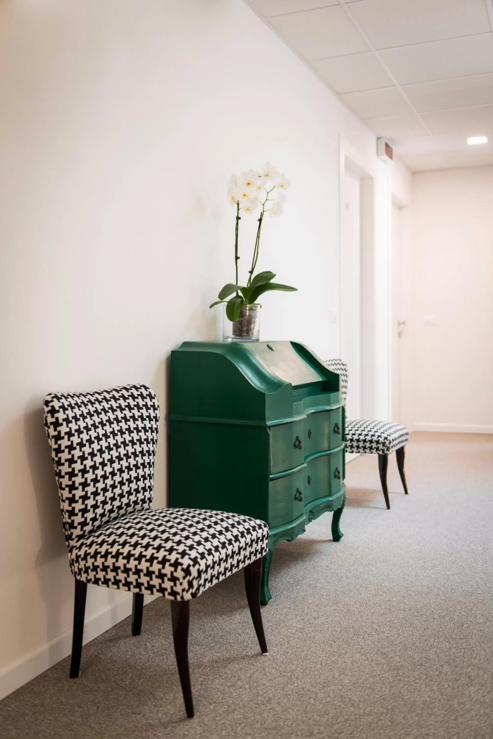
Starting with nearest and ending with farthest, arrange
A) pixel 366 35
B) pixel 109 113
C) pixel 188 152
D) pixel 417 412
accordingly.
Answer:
pixel 109 113 → pixel 188 152 → pixel 366 35 → pixel 417 412

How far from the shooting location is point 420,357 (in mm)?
7172

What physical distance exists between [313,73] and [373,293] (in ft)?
6.42

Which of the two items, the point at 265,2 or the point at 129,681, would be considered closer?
the point at 129,681

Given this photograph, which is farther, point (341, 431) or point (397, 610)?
point (341, 431)

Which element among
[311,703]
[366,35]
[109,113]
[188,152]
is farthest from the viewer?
[366,35]

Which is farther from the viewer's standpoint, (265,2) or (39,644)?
(265,2)

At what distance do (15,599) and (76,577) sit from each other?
0.19 metres

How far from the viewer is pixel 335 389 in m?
3.21

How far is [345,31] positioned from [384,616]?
9.64 feet

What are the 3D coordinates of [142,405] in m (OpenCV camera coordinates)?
(-0.35, 0.12, 2.33)

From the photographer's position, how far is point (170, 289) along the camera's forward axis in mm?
2793

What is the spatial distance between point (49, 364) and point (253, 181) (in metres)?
1.30

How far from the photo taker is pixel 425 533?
3566mm

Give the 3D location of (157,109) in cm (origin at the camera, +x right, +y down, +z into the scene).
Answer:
(-34, -100, 269)

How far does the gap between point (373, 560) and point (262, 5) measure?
8.81ft

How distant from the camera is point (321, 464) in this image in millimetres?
3111

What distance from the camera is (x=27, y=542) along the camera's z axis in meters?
2.08

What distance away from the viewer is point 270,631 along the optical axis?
7.90 ft

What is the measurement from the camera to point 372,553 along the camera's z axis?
3.26 meters

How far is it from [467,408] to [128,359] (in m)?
5.24

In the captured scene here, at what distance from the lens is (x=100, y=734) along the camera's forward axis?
5.83ft

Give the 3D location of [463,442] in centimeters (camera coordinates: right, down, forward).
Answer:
(198, 67, 640)
